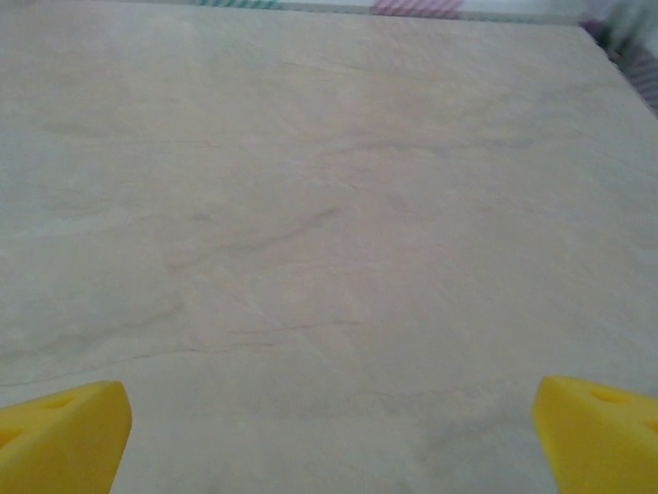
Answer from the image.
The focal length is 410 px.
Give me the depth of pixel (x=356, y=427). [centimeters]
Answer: 15.8
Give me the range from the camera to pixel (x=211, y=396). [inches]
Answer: 6.4
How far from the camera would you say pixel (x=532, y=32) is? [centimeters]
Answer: 37.3
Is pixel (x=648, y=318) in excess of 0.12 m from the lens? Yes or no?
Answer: yes
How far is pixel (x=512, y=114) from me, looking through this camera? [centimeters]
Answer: 29.0
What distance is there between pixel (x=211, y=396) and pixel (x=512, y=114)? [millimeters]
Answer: 272
